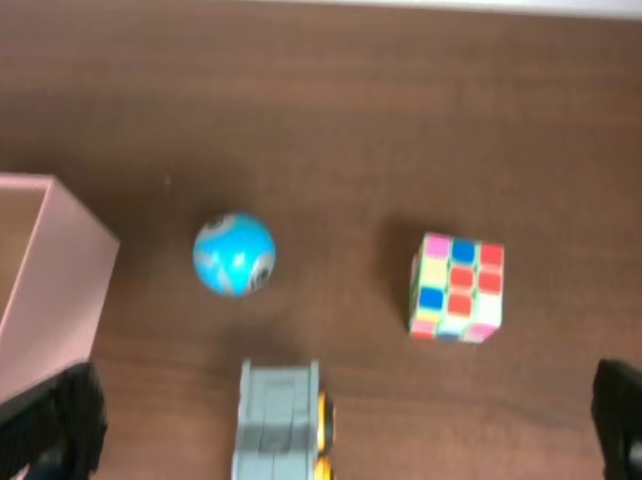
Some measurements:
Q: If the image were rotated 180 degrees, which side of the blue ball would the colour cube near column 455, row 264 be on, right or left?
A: left
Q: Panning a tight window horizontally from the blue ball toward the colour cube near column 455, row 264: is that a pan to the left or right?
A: right
